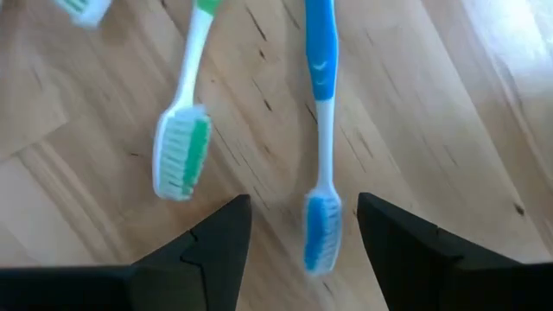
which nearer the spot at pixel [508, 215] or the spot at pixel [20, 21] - The spot at pixel [20, 21].
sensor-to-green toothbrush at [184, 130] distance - 3.6 inches.
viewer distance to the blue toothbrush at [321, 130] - 4.1 inches.
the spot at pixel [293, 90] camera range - 4.0 inches.
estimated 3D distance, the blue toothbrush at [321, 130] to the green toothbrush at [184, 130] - 1.9 inches.
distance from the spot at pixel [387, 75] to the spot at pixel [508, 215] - 3.2 inches.
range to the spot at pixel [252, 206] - 4.3 inches.
